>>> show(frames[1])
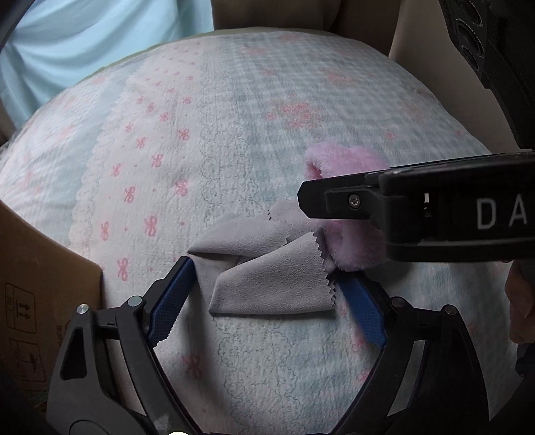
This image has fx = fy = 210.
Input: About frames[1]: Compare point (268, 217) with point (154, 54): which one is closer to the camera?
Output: Point (268, 217).
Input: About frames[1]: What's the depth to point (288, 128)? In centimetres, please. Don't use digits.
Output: Seventeen centimetres.
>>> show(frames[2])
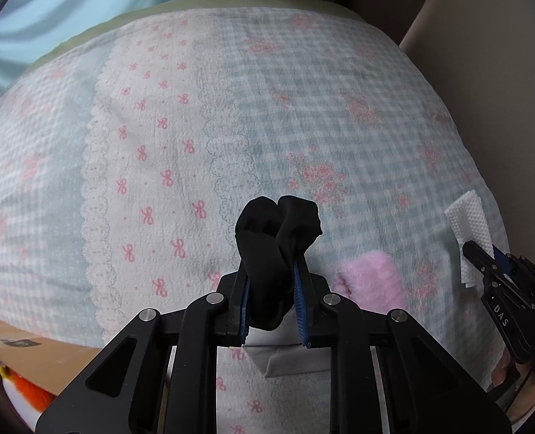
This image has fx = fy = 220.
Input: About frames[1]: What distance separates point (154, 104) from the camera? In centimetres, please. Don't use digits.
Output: Twenty centimetres.
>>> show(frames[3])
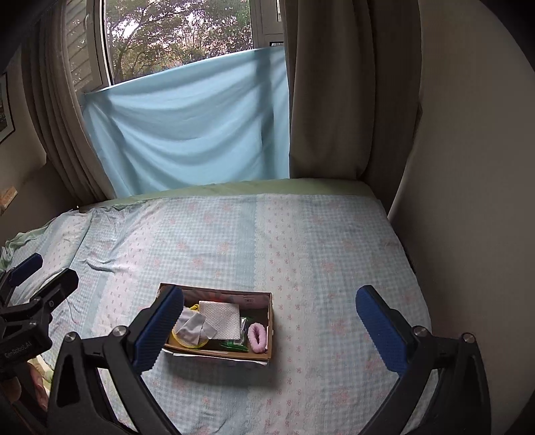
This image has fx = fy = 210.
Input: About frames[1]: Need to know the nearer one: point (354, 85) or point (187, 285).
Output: Point (187, 285).
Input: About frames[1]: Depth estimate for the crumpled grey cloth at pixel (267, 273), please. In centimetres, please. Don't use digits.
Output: Ten centimetres.
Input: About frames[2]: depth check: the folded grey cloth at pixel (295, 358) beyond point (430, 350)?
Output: Yes.
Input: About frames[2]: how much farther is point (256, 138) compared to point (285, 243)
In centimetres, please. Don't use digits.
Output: Nine centimetres.
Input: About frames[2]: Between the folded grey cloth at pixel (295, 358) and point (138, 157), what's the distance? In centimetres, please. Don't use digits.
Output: Twenty-two centimetres.
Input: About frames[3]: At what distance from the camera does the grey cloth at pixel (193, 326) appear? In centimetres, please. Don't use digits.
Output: Forty-five centimetres.
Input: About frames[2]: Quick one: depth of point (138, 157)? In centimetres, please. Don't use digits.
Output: Eighteen centimetres.
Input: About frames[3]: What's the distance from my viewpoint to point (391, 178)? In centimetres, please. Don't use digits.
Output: Eighty-six centimetres.
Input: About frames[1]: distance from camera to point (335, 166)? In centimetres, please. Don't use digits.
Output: Ten centimetres.
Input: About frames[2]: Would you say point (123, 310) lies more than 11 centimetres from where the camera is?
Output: Yes.
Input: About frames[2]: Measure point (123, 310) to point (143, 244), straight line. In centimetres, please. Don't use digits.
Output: Six centimetres.
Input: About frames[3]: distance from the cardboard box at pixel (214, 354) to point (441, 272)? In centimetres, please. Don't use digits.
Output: Eighty-two centimetres.
